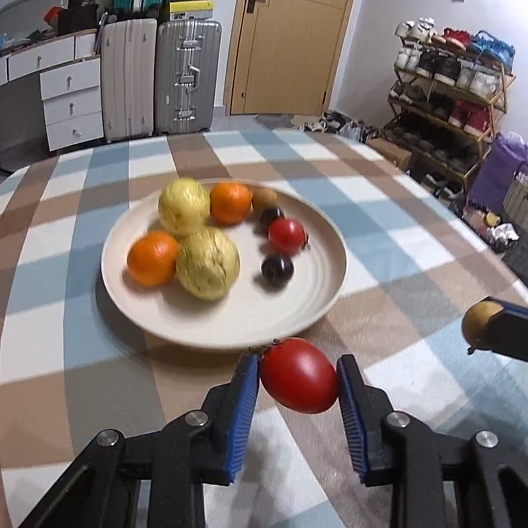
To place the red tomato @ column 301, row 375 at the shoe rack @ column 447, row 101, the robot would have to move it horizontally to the right in the image.
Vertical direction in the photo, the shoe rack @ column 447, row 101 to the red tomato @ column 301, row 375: down.
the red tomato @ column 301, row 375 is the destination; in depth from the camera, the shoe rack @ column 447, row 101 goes closer
